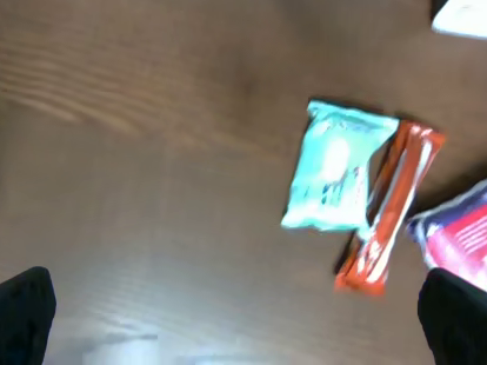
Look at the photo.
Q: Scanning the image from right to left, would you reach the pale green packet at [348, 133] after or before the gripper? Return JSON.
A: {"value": "before"}
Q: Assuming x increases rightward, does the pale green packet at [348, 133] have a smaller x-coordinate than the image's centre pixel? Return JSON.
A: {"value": "no"}
